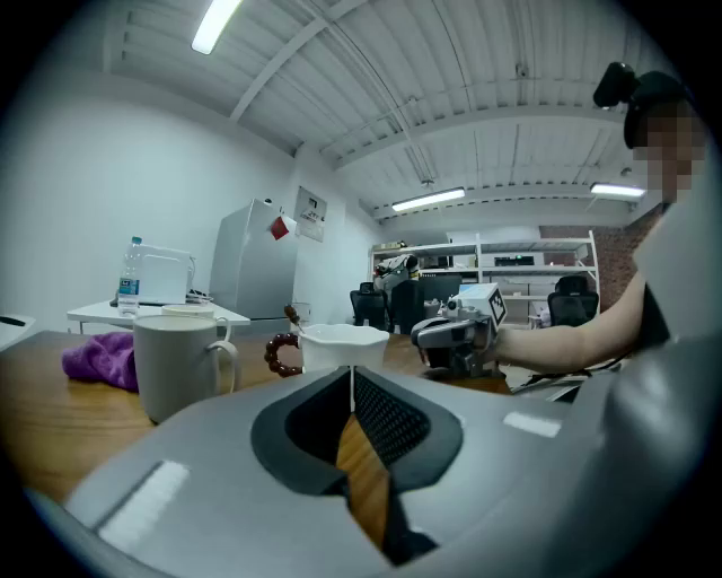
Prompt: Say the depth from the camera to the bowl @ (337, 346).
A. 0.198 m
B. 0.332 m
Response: A

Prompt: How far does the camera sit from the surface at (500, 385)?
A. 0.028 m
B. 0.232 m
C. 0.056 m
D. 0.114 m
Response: B

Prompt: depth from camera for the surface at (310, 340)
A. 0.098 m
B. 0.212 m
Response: B

